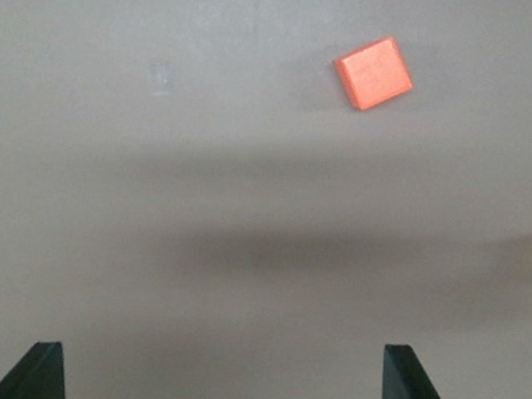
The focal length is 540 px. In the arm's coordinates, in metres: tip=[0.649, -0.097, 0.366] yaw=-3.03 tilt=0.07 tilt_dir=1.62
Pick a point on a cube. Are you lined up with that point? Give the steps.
Cube: pixel (374, 74)
Spot straight below the gripper: (250, 153)
Error right in the image ~ 0.111 m
Error up in the image ~ 0.076 m
Image right, in the arm's axes = (cos(yaw), sin(yaw)) = (cos(-3.03), sin(-3.03)) = (-0.994, -0.111)
Image up, in the arm's axes = (-sin(yaw), cos(yaw)) = (0.111, -0.994)
Move = error right * image right + error up * image up = 0.111 * (-0.994, -0.111) + 0.076 * (0.111, -0.994) = (-0.102, -0.088) m
Target = tip + move = (0.649, -0.097) + (-0.102, -0.088) = (0.547, -0.185) m
Length of the move = sqrt((-0.102)**2 + (-0.088)**2) = 0.135 m
Lined up (within 0.02 m)? 0.135 >= 0.02, so no
